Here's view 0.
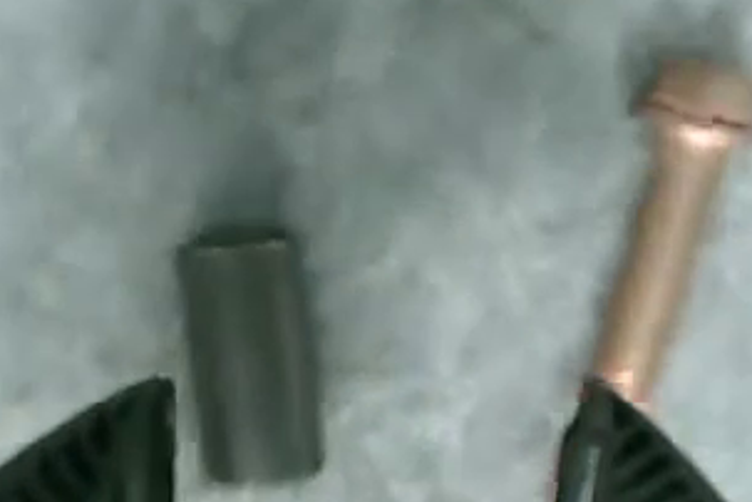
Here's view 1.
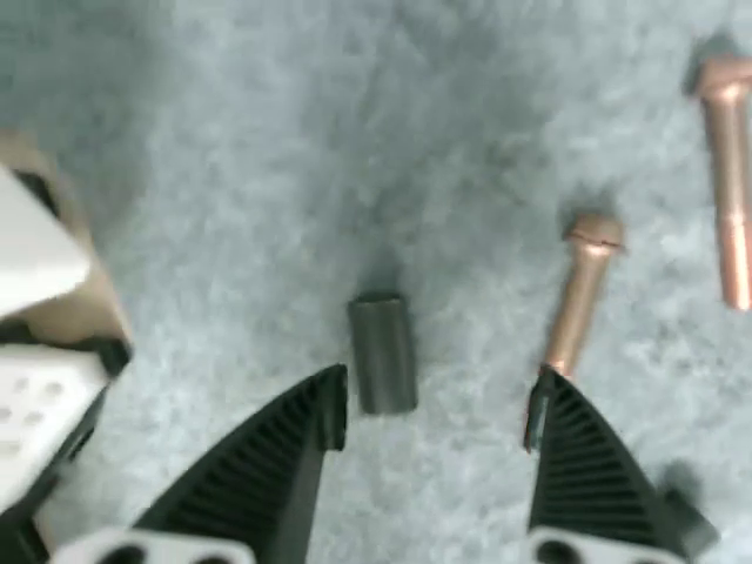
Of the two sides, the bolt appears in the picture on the right.
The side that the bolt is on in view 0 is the right.
